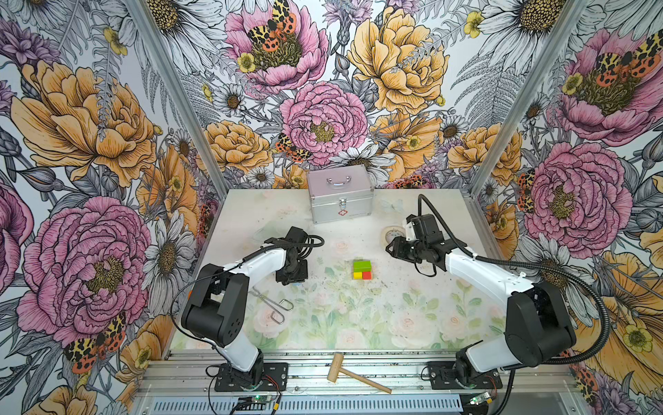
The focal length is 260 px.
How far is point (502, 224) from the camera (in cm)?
108.7
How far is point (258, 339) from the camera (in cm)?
82.3
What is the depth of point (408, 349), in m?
0.820
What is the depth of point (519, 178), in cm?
98.1
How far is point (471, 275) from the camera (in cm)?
56.9
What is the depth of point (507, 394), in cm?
70.6
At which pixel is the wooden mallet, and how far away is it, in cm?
(335, 368), 75.0 cm
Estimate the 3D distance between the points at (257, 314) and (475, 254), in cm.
68.4
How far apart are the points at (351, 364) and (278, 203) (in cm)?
72.5
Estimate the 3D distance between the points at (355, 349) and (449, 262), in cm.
41.7
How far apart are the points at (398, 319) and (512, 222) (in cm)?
59.2
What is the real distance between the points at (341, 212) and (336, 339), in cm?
47.9
